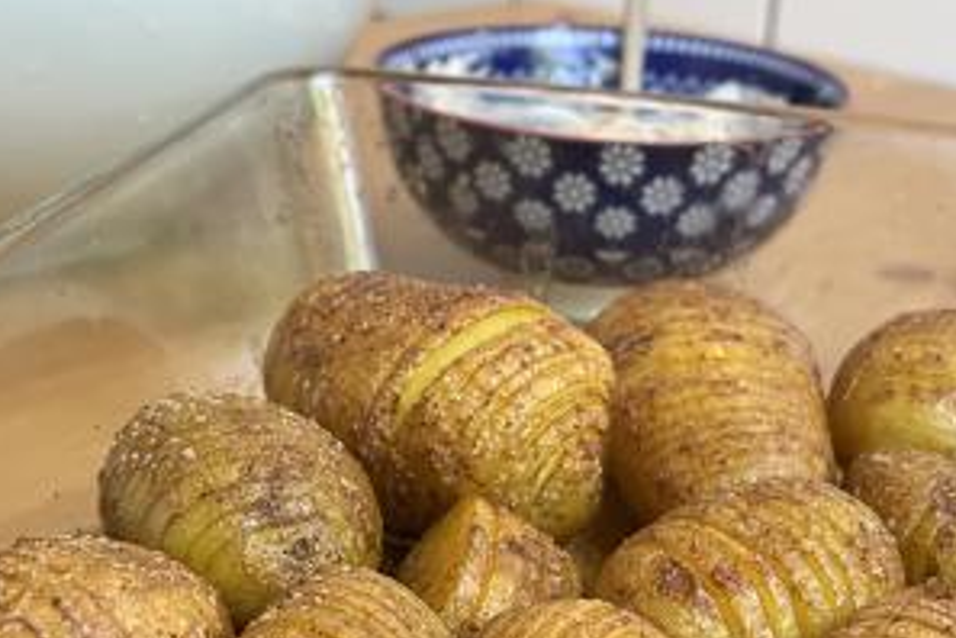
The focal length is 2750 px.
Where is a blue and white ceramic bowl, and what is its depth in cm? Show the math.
Pixel: (603, 149)
Opposite edges: (391, 136), (819, 159)
Apparent size = √((819 - 391)² + (159 - 136)²) = 429 px
Physical size ≈ 12.1 cm
Depth = focal length × physical size / apparent size = 2750 × 12.1 / 429 = 77.6 cm
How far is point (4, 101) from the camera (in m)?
0.774
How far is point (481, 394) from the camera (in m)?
0.650
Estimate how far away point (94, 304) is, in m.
0.700
